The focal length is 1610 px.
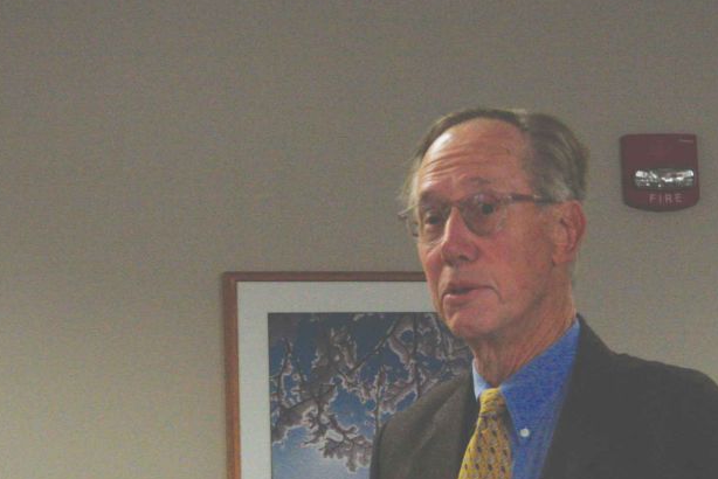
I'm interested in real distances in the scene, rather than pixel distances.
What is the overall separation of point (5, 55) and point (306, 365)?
0.88 meters

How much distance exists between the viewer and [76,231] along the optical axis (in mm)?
3257

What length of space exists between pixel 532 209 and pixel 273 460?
1.62 m

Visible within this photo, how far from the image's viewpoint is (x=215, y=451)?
3215mm

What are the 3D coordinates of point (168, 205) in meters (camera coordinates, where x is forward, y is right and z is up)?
(3.29, -0.38, 0.07)

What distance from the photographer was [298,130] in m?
3.37

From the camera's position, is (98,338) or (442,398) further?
(98,338)

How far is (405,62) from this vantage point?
344 cm

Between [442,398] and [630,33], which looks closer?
[442,398]

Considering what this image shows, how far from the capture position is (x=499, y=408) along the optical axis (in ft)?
5.39

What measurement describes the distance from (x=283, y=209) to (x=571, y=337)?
1.69m

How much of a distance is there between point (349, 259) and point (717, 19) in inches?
39.0

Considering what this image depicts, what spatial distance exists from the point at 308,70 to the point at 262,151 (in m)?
0.20

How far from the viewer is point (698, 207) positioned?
11.3 feet

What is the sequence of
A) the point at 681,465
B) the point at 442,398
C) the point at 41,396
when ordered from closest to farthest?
the point at 681,465
the point at 442,398
the point at 41,396

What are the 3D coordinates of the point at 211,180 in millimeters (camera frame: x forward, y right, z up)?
(3317, -302, 120)

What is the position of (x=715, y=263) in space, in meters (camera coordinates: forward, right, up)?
(3.41, 0.76, -0.05)

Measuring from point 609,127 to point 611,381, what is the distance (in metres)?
1.92

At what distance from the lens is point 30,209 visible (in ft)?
10.7

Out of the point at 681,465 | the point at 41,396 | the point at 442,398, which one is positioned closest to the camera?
the point at 681,465

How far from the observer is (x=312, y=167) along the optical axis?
336 centimetres

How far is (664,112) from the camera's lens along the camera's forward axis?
11.4ft
